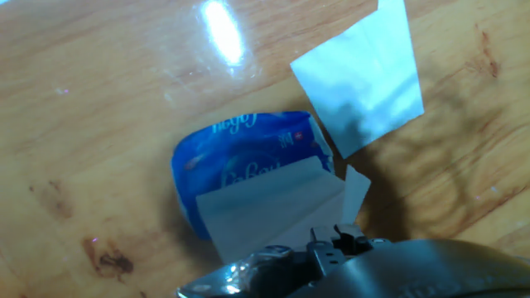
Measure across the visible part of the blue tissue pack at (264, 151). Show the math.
True size ≈ 14.4 cm
Edges: (178, 198), (316, 124)
Size in the image = √((316 − 178)² + (198 − 124)²) = 157 px
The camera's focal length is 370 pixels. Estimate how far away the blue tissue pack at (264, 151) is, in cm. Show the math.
Distance = focal length × true size / size in the image = 370 × 14.4 / 157 = 33.9 cm
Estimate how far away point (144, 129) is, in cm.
37.0
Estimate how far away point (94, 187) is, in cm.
37.4
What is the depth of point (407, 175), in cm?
41.3
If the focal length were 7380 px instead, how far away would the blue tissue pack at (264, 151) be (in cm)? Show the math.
Distance = focal length × true size / size in the image = 7380 × 14.4 / 157 = 676.9 cm
